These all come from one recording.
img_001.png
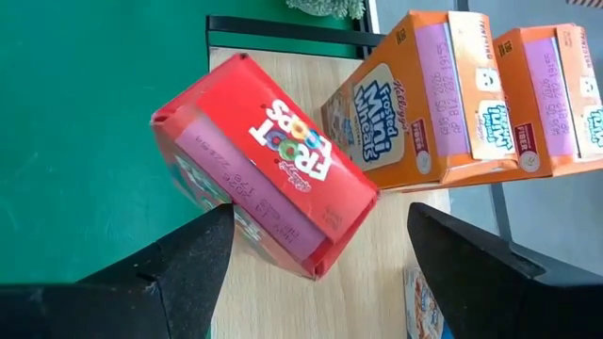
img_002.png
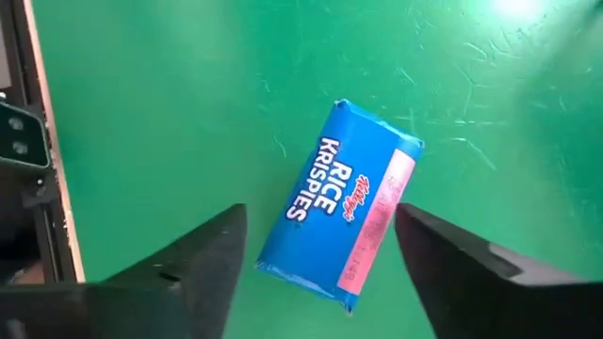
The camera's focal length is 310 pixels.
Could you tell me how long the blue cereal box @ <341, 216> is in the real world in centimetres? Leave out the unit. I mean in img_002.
6.7

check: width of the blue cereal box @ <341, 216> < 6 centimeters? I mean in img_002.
yes

